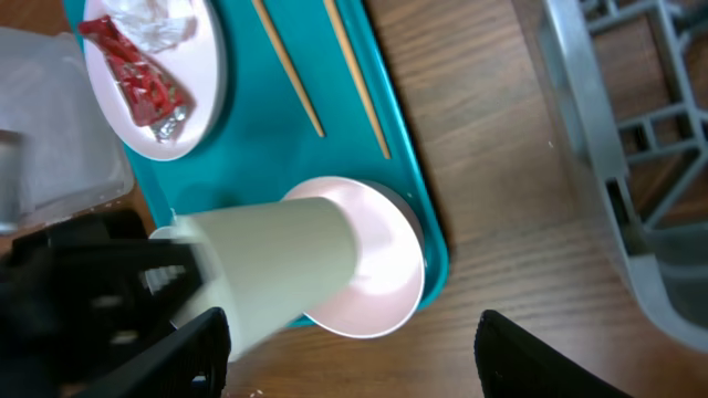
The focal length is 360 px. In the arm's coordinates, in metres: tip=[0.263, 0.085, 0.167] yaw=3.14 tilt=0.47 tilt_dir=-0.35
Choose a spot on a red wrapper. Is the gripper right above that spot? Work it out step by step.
Red wrapper: pixel (153, 95)
Spot straight below the gripper: (462, 185)
Error right in the image ≈ -0.281 m
Error up in the image ≈ 0.060 m
Image right, in the arm's axes = (cos(yaw), sin(yaw)) = (cos(3.14), sin(3.14)) = (-1.000, 0.002)
Image up, in the arm's axes = (-sin(yaw), cos(yaw)) = (-0.002, -1.000)
Move = error right * image right + error up * image up = -0.281 * (-1.000, 0.002) + 0.060 * (-0.002, -1.000) = (0.281, -0.061) m
New position = tip + move = (0.263, 0.085) + (0.281, -0.061) = (0.544, 0.024) m
Distance to move = sqrt(0.281^2 + (-0.061)^2) = 0.288 m
Lined up (within 0.02 m)? 0.288 >= 0.02, so no
